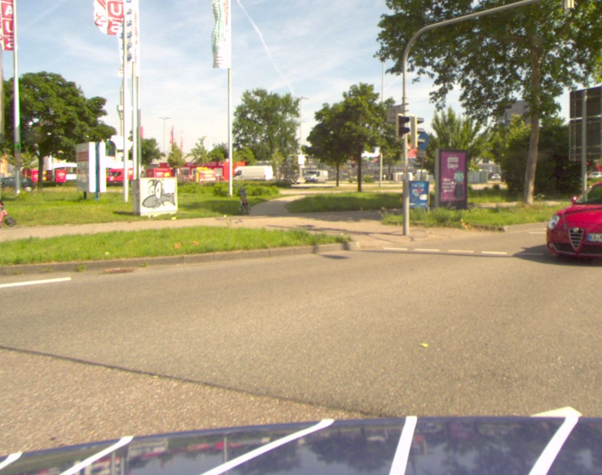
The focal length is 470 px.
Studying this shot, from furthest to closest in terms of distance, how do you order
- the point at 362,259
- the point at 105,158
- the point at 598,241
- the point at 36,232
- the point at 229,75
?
the point at 229,75 → the point at 105,158 → the point at 36,232 → the point at 362,259 → the point at 598,241

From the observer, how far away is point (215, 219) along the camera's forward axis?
17.4 metres

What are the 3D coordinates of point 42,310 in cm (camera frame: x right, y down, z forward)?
(-313, 87, 718)

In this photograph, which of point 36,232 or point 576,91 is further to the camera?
point 576,91

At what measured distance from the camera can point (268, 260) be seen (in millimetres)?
9748

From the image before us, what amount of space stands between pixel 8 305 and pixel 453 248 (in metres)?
7.85

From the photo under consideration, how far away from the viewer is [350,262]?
371 inches

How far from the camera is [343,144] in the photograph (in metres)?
28.5

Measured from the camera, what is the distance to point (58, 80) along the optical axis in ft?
122

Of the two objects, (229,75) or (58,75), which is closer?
(229,75)

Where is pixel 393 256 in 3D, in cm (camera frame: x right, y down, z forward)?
(202, 42, 999)

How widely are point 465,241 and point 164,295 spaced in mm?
7338

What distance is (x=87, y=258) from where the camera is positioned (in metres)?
9.66

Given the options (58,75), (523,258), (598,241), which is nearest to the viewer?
(598,241)

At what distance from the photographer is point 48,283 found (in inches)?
356

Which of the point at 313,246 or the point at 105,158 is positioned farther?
the point at 105,158

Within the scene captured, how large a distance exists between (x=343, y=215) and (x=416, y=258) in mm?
8479

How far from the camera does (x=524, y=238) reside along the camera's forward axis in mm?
11613

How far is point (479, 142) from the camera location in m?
22.8

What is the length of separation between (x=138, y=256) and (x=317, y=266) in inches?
131

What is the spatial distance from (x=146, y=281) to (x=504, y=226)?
8.88 metres

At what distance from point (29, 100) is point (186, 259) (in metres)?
30.6

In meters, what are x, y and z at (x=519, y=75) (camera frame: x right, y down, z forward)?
(8.89, -6.56, 17.31)
